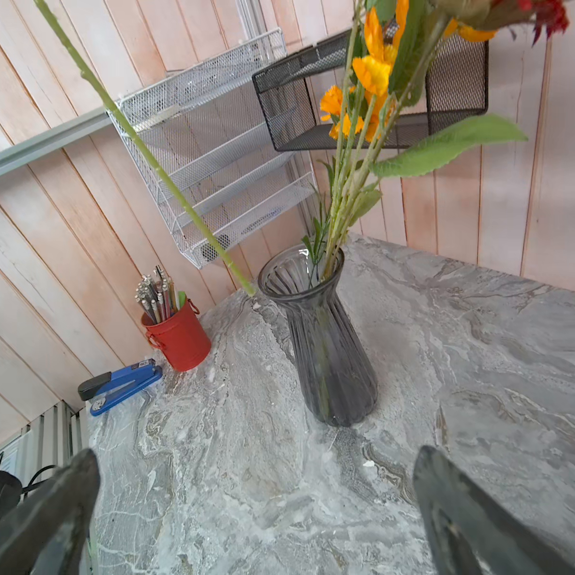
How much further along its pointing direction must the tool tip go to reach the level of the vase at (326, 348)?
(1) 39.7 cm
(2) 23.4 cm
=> (2) 23.4 cm
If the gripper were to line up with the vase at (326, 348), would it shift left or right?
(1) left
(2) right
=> (2) right
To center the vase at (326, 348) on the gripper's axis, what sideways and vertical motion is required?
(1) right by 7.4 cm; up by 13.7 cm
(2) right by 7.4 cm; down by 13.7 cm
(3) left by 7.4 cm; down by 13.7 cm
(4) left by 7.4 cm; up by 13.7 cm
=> (2) right by 7.4 cm; down by 13.7 cm
